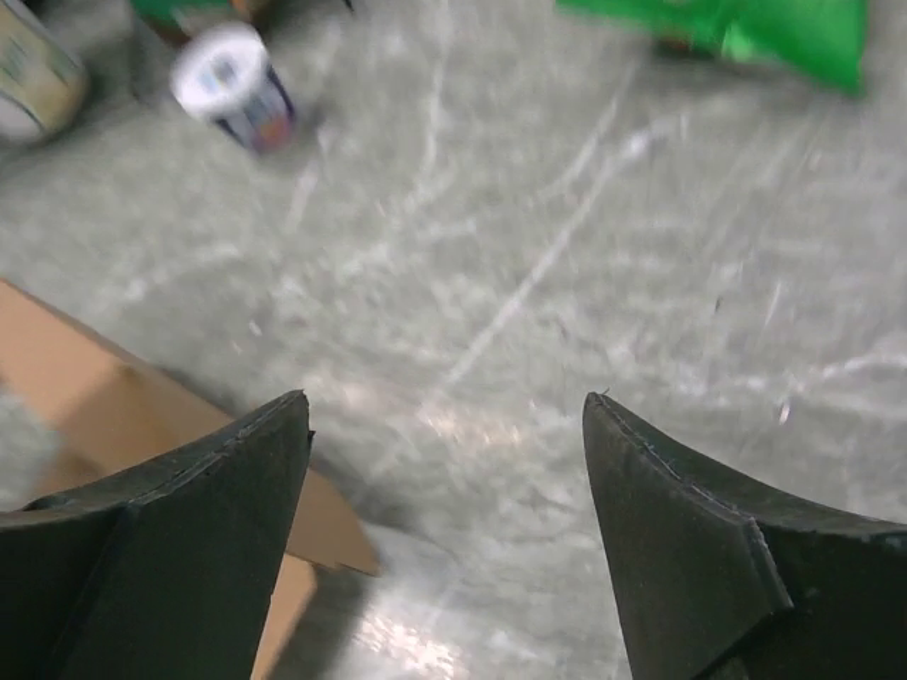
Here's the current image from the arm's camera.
Q: So is the box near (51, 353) left of the fingers, or right of them?
A: Left.
Q: Give me the side offset to the small cup near (224, 84), measured from the fingertips. [cm]
A: 16.4 cm to the left.
Q: Depth of the box from the viewer, in cm?
A: Around 19.8 cm.
Q: Ignoring left-right and up-down, how far ahead of the fingers along the tool axis is the small cup near (224, 84), in cm?
A: Around 30.0 cm.
